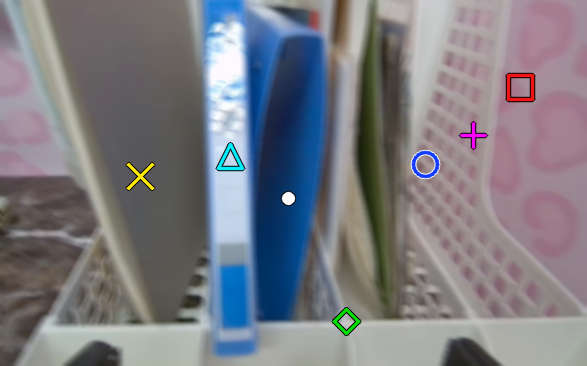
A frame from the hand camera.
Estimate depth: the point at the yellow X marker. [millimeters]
228 millimetres

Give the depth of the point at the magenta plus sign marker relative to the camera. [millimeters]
334 millimetres

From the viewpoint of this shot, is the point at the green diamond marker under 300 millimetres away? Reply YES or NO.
YES

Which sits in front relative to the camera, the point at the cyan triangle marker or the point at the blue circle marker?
The point at the cyan triangle marker

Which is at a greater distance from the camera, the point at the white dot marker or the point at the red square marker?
The point at the red square marker

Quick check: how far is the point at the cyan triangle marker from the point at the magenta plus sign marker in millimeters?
273 millimetres

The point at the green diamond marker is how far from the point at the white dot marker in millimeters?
75 millimetres

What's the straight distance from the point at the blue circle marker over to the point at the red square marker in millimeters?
118 millimetres

